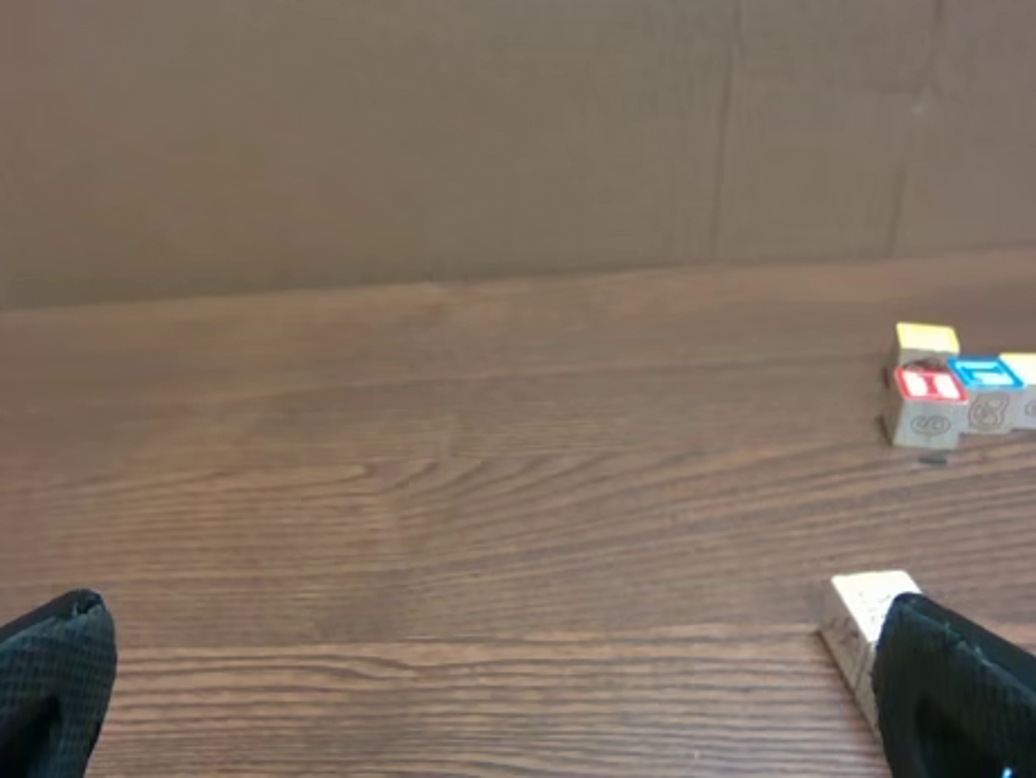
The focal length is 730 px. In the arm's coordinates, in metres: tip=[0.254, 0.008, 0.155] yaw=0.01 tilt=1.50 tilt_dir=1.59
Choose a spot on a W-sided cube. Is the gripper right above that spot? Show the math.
W-sided cube: pixel (927, 403)
Going straight down, the gripper lands: below the picture
Offset right in the picture: about 0.217 m
Offset up in the picture: about 0.249 m
Picture right, in the arm's axes = (cos(yaw), sin(yaw)) = (cos(0.01), sin(0.01)) = (1.000, 0.010)
Picture up, in the arm's axes = (-sin(yaw), cos(yaw)) = (-0.010, 1.000)
Move = offset right * picture right + offset up * picture up = 0.217 * (1.000, 0.010) + 0.249 * (-0.010, 1.000) = (0.215, 0.251) m
Target = tip + move = (0.254, 0.008) + (0.215, 0.251) = (0.469, 0.259) m
Distance to move = sqrt(0.215^2 + 0.251^2) = 0.330 m
Lined up (within 0.02 m)? 0.330 >= 0.02, so no
